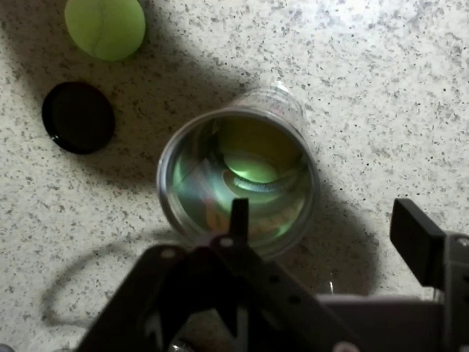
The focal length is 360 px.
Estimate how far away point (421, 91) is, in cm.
35.3
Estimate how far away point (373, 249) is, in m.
0.409
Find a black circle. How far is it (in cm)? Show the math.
Pixel: (78, 113)
Edges: (51, 90), (105, 144)
Apparent size = sqrt((105 - 51)^2 + (144 - 90)^2) = 76 px
Physical size: about 7.7 cm
Depth = focal length * physical size / apparent size = 360 * 7.7 / 76 = 36.5 cm
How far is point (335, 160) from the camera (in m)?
0.381
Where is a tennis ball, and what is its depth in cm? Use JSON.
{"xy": [106, 26], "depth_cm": 30.4}
